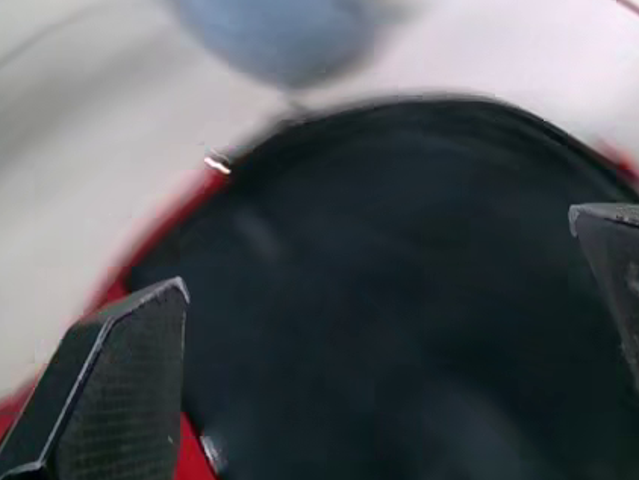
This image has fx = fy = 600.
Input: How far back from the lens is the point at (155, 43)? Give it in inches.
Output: 11.0 in
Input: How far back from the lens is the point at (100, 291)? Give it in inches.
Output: 8.2 in
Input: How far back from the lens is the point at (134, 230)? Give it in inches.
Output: 8.7 in
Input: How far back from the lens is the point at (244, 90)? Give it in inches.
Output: 10.0 in
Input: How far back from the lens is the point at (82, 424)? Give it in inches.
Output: 2.6 in
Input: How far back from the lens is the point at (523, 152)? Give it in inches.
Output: 8.3 in
